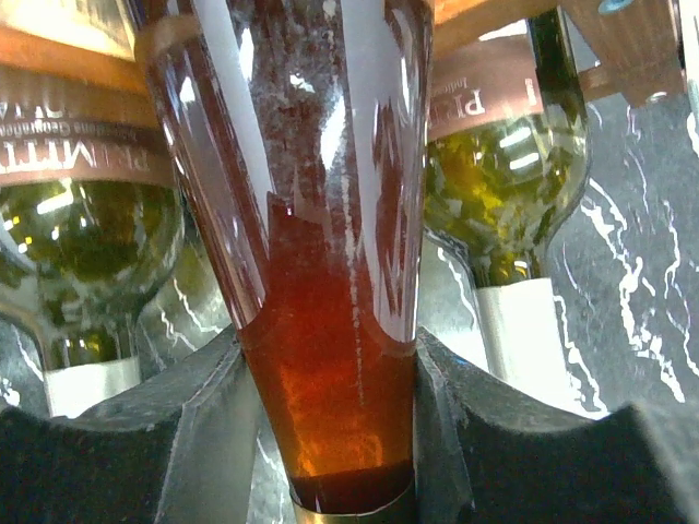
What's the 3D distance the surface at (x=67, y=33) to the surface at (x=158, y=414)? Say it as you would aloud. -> Nine centimetres.
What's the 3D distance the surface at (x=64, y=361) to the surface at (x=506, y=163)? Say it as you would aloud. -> Sixteen centimetres.
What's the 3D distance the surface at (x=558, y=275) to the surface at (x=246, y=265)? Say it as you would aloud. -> Twenty-two centimetres.
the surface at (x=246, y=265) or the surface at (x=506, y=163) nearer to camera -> The surface at (x=246, y=265).
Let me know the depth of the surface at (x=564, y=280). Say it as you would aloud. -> Twenty-seven centimetres.
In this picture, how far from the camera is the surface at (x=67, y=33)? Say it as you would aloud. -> Eleven centimetres.
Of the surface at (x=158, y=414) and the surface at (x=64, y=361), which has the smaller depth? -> The surface at (x=158, y=414).
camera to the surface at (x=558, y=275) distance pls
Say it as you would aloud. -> Twenty-seven centimetres.
